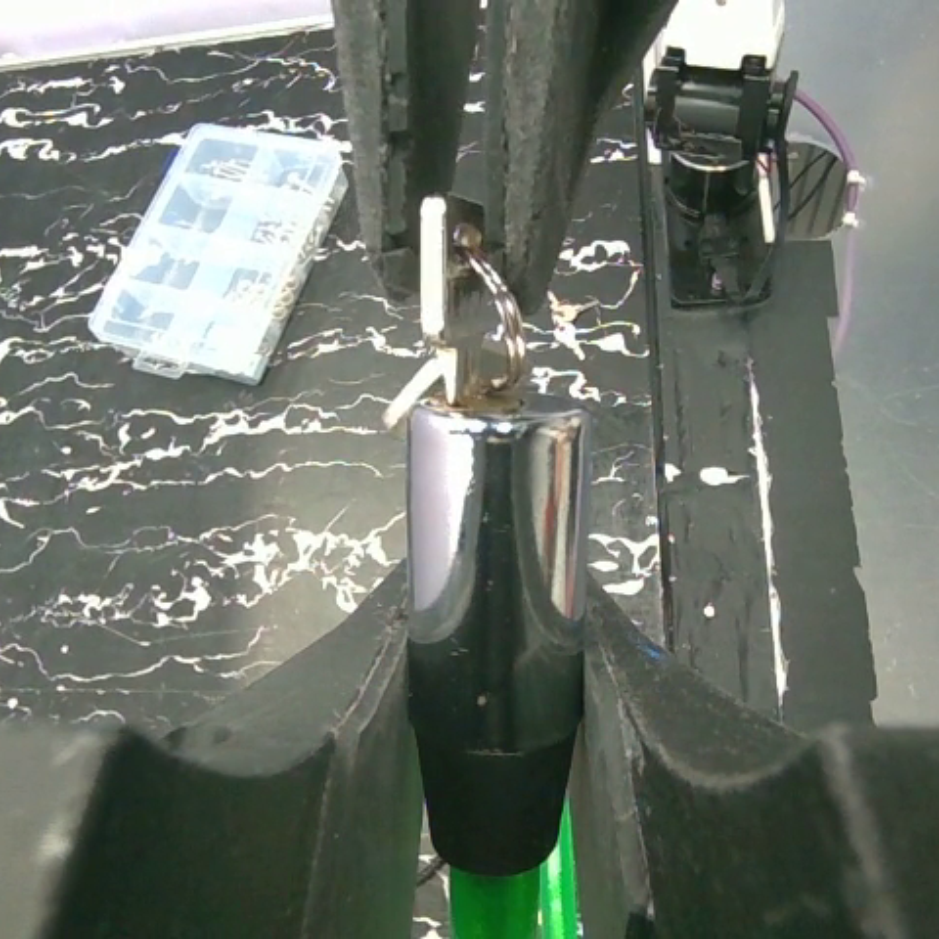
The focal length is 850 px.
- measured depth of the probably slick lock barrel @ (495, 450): 91 mm
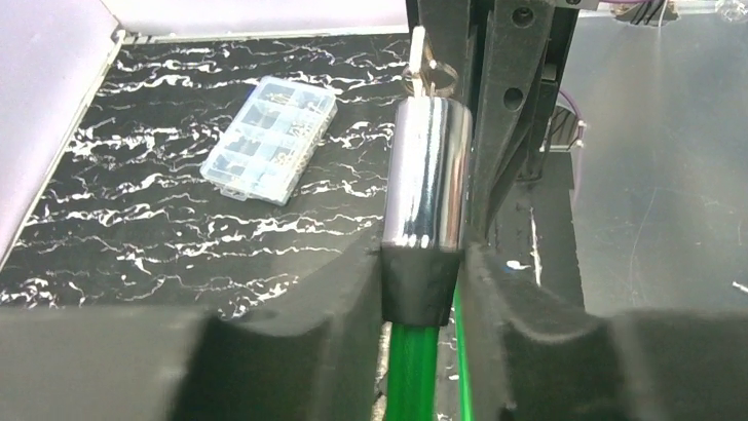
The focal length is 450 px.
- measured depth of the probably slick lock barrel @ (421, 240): 106 mm
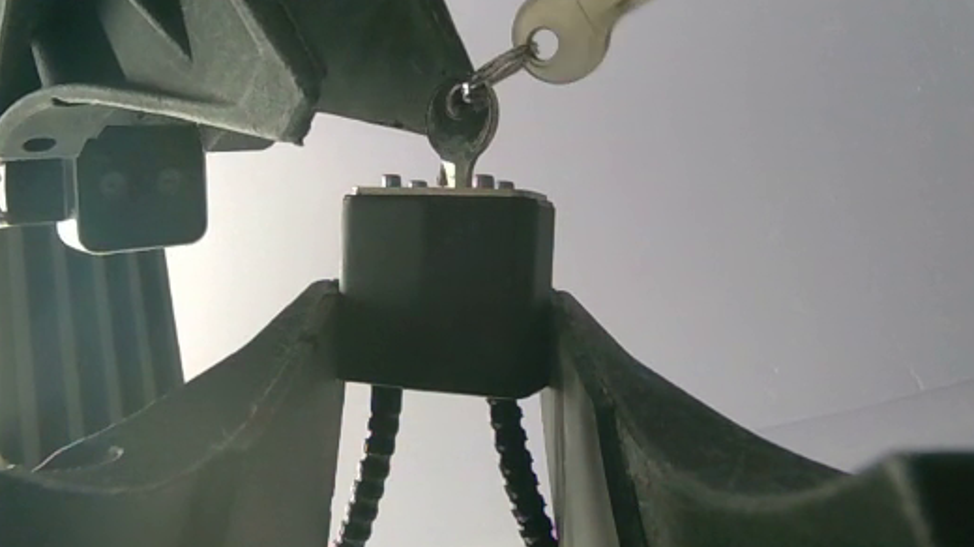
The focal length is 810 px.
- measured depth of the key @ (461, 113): 140 mm
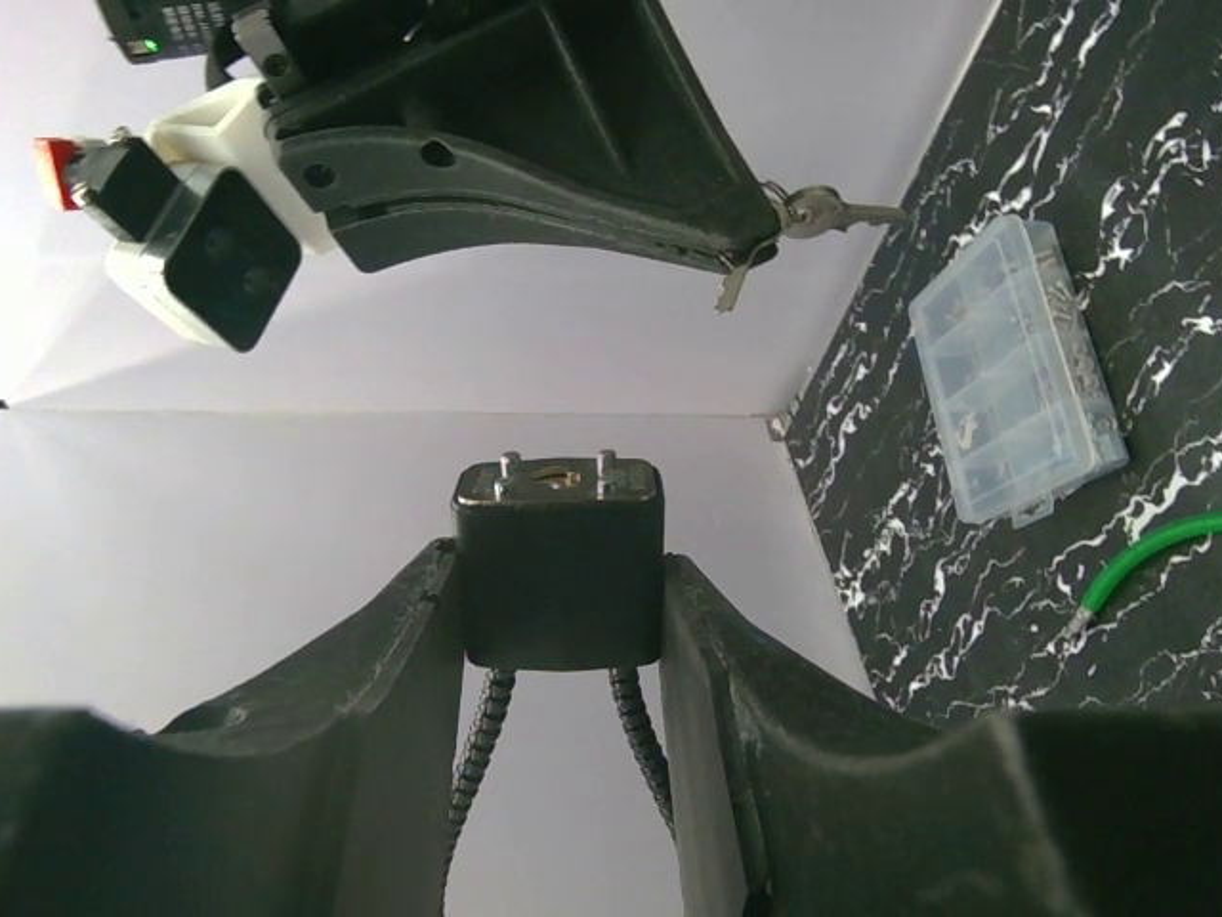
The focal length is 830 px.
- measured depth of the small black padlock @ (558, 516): 125 mm
